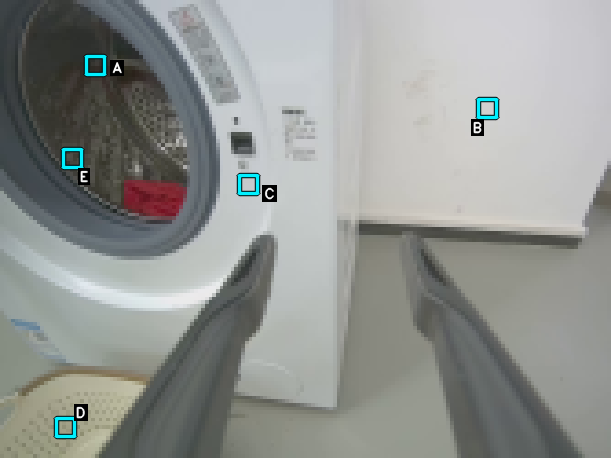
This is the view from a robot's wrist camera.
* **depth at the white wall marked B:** 761 mm
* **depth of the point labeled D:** 519 mm
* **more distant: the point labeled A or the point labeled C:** the point labeled A
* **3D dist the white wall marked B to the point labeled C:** 722 mm
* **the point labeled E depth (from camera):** 638 mm
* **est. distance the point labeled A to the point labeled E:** 211 mm
